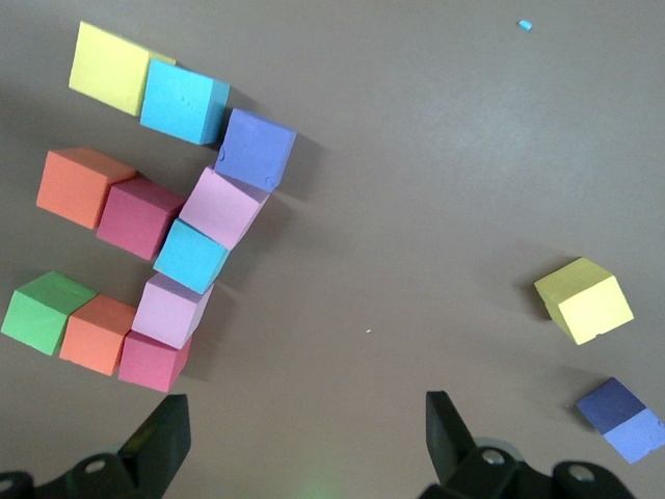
which way to nudge the arm for the yellow block at pixel (109, 68), left or right
left
which way to nudge the arm for the light blue block at pixel (190, 259), left or right
left
which way to nudge the arm for the pink block at pixel (222, 207), left or right
left
